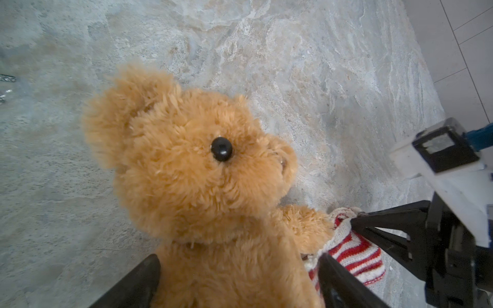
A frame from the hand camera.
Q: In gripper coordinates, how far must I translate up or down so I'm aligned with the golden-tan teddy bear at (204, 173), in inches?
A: 1.3 in up.
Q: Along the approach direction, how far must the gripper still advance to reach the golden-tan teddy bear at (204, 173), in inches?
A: 1.3 in.
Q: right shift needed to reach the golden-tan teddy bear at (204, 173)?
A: No.
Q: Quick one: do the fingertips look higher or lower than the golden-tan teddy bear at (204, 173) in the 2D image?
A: Lower.
